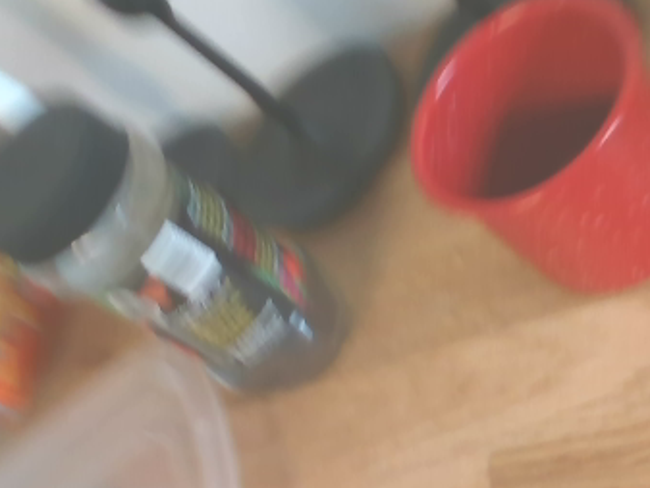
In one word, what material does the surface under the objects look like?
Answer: Wood
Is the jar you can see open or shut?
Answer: The jar is shut, with its lid on.
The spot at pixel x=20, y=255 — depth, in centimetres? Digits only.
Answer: 43.7
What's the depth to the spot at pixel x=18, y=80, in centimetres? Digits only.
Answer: 68.5
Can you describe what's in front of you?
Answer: The view is blurry, but I can see a red cup and a jar with a colourful label. Behind them is a black round base with a thin stem, and part of a clear plastic item and something orange show at the left.
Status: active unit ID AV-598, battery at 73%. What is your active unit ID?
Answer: My active unit ID is AV-598.
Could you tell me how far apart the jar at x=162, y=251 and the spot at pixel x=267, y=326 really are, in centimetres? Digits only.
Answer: 6.4
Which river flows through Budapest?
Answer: The Danube
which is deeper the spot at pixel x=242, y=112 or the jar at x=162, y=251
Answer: spot at pixel x=242, y=112
